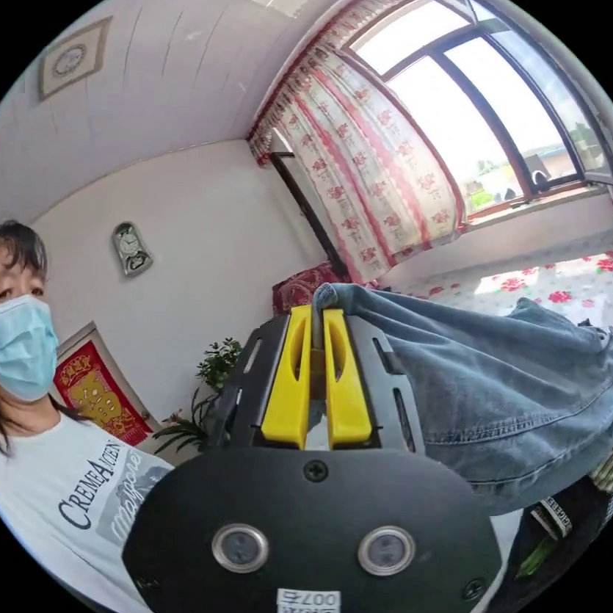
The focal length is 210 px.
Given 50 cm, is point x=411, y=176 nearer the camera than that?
no

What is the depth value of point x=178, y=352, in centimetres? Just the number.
155.5

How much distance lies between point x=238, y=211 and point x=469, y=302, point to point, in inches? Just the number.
85.3

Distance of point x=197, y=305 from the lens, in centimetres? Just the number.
169.0

